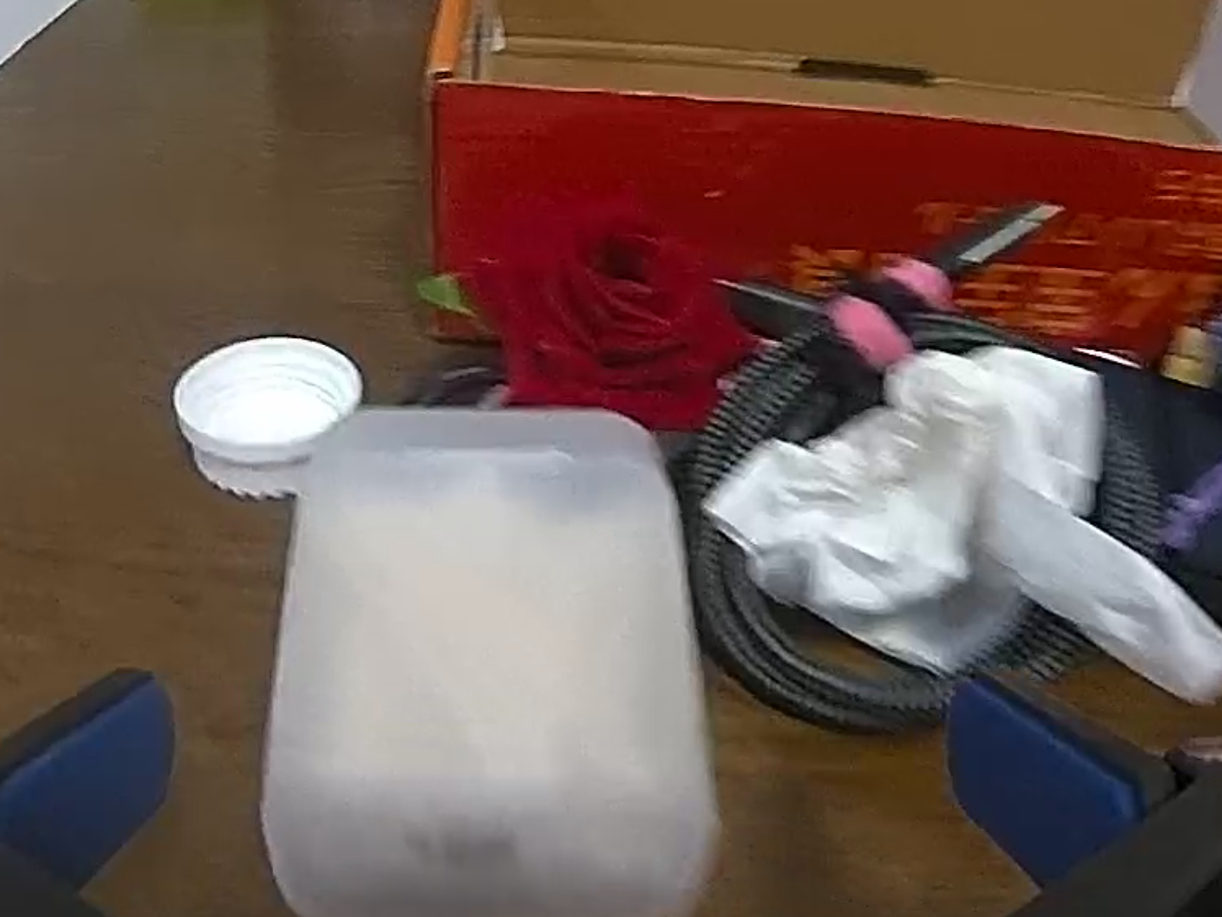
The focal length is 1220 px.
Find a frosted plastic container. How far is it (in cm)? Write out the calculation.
Location: (494, 675)
Opposite edges: (274, 673), (699, 678)
Span in the image = √((699 − 274)² + (678 − 673)²) = 425 px
Real span ≈ 6.4 cm
Depth = focal length × real span ÷ span in the image = 1220 × 6.4 ÷ 425 = 18.4 cm
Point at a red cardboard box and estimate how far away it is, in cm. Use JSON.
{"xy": [837, 169], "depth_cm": 28.4}
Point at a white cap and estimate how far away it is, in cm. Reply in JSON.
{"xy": [268, 409], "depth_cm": 26.3}
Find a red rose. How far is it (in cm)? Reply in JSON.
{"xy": [608, 316], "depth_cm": 25.2}
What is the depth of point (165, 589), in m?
0.24
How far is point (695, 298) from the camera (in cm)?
25.6
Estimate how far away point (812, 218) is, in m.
0.29
